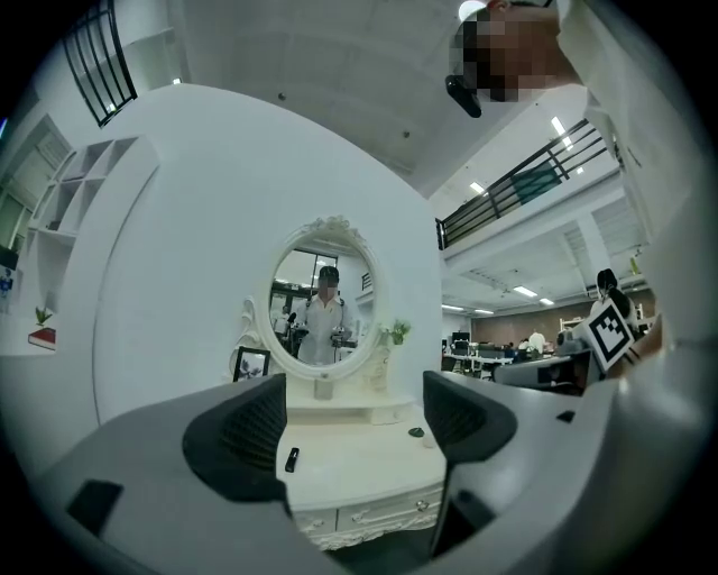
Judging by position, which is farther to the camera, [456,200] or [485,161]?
[456,200]

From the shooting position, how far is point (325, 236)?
0.763 m

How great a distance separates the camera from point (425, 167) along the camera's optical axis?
13.579ft

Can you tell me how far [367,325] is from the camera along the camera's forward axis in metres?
0.760

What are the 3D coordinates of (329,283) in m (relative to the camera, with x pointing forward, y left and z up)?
(0.749, 0.129, 0.028)

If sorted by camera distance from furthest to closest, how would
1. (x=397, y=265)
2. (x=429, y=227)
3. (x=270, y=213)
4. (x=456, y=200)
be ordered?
(x=456, y=200)
(x=429, y=227)
(x=397, y=265)
(x=270, y=213)

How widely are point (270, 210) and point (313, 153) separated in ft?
1.782

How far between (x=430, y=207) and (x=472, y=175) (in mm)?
4651

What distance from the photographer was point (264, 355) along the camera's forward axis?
1.751 ft

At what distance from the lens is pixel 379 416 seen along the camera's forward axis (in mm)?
541

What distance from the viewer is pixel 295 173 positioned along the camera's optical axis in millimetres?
806

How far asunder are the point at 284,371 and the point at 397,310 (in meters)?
0.568

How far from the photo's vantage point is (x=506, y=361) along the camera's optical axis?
3.987 meters

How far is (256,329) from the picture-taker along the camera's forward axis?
564 millimetres

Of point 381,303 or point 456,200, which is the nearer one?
point 381,303

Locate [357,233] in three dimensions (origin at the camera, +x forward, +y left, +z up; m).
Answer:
(0.779, 0.003, 0.270)

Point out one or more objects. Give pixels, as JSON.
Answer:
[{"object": "drawer fronts", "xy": [370, 514]}]

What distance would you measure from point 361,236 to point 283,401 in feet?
2.579
